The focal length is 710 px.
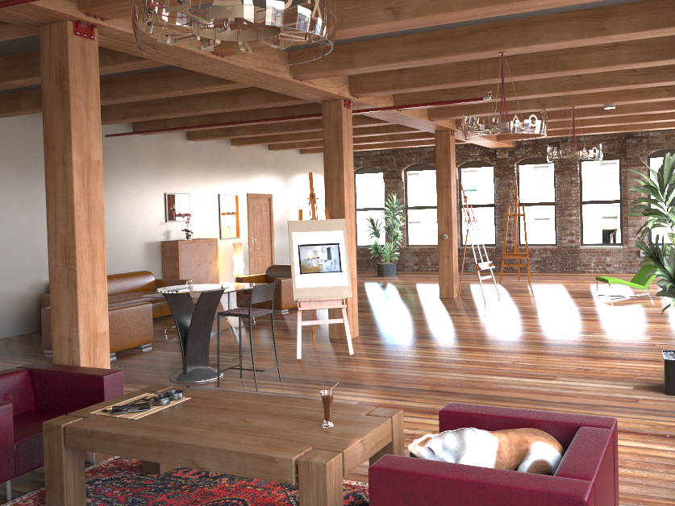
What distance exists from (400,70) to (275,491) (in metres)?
5.81

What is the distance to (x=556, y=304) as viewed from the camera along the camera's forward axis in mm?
11939

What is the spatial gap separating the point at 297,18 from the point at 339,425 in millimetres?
2071

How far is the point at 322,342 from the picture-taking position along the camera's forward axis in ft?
29.8

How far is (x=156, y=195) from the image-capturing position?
515 inches

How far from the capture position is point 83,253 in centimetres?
526

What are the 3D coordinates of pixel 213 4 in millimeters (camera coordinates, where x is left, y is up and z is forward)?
(431, 863, 2457)

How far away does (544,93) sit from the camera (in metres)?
9.30

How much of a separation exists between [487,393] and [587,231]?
11.5 metres

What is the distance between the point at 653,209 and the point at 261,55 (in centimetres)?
408

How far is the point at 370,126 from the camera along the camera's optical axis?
1231cm

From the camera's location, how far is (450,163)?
1296 cm

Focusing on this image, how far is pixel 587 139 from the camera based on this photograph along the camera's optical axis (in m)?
16.4

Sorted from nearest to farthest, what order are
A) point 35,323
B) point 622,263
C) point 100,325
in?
point 100,325 < point 35,323 < point 622,263

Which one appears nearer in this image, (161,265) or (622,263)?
(161,265)

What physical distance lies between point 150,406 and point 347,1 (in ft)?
11.5

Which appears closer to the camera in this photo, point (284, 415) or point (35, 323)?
point (284, 415)

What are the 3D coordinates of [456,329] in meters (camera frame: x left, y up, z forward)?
(-1.63, -1.04, 9.78)

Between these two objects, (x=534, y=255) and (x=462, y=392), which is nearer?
(x=462, y=392)

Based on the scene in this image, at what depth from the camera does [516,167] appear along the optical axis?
17.3 m

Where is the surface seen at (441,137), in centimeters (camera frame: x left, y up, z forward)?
(-191, 212, 1301)

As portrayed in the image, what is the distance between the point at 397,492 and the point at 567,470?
0.68m

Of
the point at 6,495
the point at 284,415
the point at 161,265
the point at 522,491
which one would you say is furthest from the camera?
the point at 161,265
